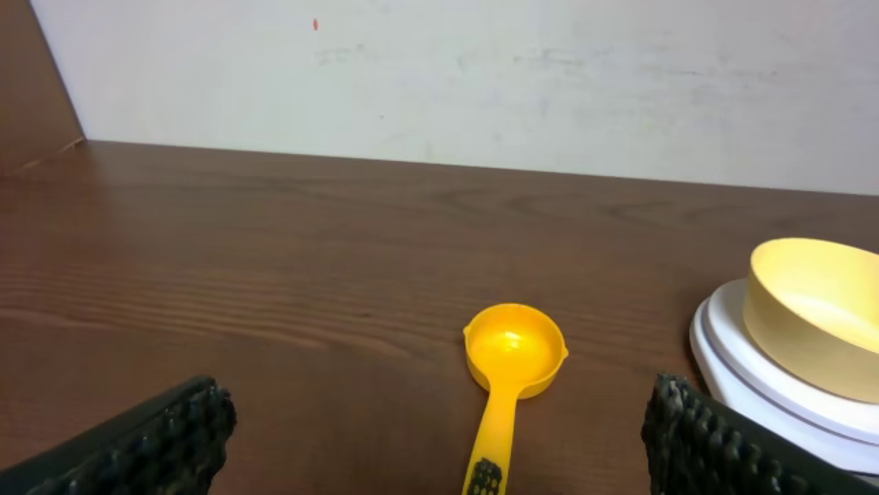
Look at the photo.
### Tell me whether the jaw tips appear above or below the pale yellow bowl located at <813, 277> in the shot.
The jaw tips appear below the pale yellow bowl located at <813, 277> in the shot.

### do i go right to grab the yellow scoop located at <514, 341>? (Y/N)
Y.

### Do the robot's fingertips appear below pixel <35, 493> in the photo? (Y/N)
N.

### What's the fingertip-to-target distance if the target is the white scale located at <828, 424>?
Measured from the fingertips, the white scale located at <828, 424> is 27.6 cm away.

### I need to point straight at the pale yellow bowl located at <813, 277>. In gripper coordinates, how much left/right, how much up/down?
The alignment correction needed for the pale yellow bowl located at <813, 277> in gripper coordinates is 26.3 cm right and 8.4 cm down.

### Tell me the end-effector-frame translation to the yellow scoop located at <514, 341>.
In the end effector's own frame, reaching the yellow scoop located at <514, 341> takes a move of 5.1 cm right, 12.7 cm down and 18.4 cm forward.

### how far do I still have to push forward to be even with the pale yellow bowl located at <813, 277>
The forward offset of the pale yellow bowl located at <813, 277> from the gripper's fingertips along the gripper's pointing direction is 20.2 cm.

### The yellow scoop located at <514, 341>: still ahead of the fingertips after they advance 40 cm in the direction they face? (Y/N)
N.

